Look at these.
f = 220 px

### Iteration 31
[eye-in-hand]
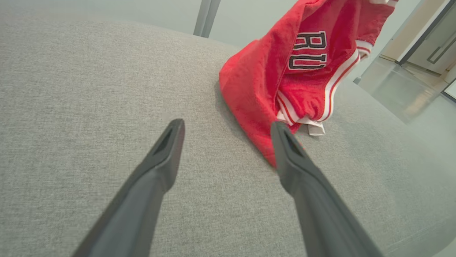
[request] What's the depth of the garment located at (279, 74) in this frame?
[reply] 0.234 metres
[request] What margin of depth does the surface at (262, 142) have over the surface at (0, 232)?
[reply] 0.120 metres
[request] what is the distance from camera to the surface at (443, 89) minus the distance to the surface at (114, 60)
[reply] 2.644 metres

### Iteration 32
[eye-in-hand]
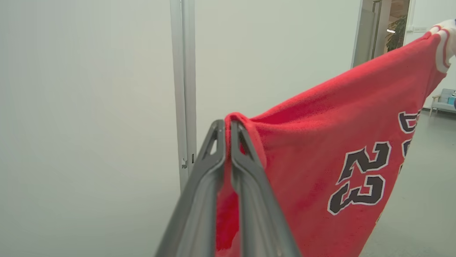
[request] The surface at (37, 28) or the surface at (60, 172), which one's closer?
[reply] the surface at (37, 28)

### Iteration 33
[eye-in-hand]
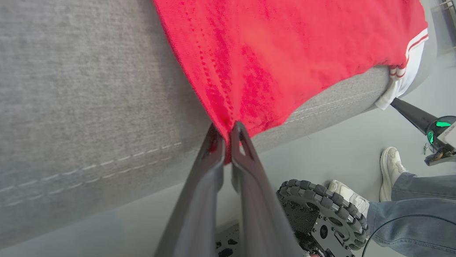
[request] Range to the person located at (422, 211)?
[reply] 0.575 metres
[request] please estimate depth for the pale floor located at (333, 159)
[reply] 0.714 metres
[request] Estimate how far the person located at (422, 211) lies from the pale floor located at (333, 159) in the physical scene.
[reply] 0.249 metres
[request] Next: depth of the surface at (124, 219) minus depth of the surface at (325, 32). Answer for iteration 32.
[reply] -0.372 metres
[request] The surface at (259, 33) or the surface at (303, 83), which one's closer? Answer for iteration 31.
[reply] the surface at (303, 83)

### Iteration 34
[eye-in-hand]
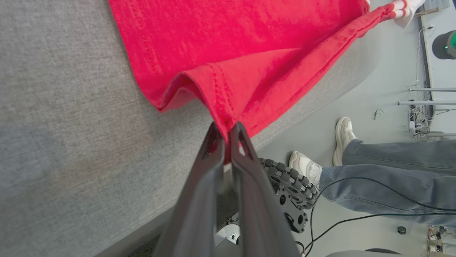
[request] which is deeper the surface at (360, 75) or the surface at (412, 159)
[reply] the surface at (412, 159)
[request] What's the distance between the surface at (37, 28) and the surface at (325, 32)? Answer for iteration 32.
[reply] 1.027 metres

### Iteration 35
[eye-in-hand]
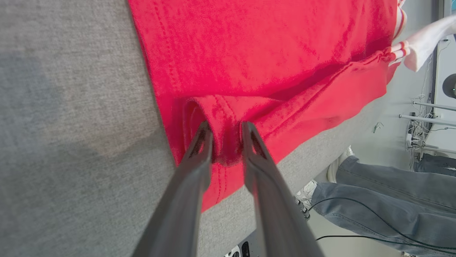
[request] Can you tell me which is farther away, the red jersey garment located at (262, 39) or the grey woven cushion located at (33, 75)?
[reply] the red jersey garment
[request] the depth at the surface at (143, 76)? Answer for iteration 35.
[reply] 0.098 metres
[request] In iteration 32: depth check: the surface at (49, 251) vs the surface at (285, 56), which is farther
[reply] the surface at (285, 56)
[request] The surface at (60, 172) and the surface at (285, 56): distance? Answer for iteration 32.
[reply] 0.805 metres
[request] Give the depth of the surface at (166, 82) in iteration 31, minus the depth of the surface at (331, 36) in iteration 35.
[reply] 0.064 metres
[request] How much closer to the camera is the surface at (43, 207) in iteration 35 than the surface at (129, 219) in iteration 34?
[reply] 0.052 metres
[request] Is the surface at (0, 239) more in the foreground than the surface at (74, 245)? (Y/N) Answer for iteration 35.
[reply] Y
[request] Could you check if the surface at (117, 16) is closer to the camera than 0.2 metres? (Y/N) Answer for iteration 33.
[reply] Y
